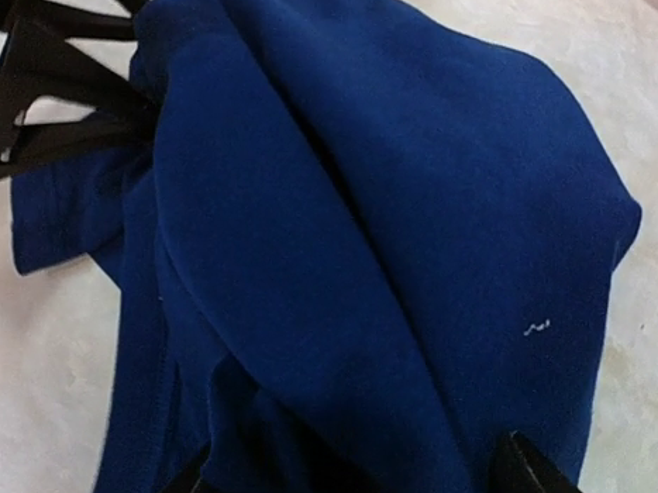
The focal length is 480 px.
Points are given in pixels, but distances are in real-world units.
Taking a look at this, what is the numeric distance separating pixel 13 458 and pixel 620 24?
37.8 centimetres

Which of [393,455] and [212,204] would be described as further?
[212,204]

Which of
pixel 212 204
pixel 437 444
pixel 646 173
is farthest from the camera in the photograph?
pixel 646 173

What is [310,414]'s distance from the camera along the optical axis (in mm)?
90

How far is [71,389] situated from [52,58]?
0.438ft

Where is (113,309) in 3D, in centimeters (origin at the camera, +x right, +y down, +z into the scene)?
(-9.2, 2.7, 19.0)

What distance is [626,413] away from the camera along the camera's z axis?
5.97 inches

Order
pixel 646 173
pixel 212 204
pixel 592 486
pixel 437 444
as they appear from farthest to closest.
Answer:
pixel 646 173
pixel 592 486
pixel 212 204
pixel 437 444

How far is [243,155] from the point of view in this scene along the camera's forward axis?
0.117 metres

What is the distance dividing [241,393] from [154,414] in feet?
0.309

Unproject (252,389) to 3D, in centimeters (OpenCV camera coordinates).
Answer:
(-1.6, 2.9, 9.5)

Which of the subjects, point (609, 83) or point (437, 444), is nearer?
point (437, 444)

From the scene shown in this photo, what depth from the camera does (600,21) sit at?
8.49 inches

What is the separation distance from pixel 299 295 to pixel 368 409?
27mm

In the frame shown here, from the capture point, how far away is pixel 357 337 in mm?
92

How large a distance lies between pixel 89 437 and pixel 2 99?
0.438 feet

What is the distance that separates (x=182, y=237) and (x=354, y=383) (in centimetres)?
5.5

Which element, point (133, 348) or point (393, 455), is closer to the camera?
point (393, 455)

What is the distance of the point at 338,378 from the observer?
0.296ft

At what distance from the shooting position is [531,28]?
218 mm

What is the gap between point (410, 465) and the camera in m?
0.085

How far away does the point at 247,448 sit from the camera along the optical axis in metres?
0.090

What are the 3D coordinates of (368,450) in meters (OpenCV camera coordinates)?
(0.007, 0.040, 0.088)
